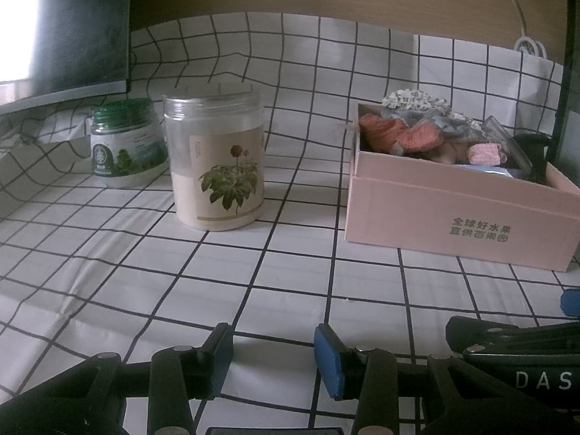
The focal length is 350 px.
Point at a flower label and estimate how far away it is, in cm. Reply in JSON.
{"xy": [217, 163], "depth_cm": 23.1}
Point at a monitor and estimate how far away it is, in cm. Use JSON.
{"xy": [18, 47], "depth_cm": 31.3}
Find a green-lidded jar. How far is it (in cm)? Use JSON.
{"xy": [126, 145], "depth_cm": 29.5}
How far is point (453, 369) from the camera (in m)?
0.085
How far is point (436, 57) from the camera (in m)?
0.352
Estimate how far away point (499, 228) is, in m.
0.200
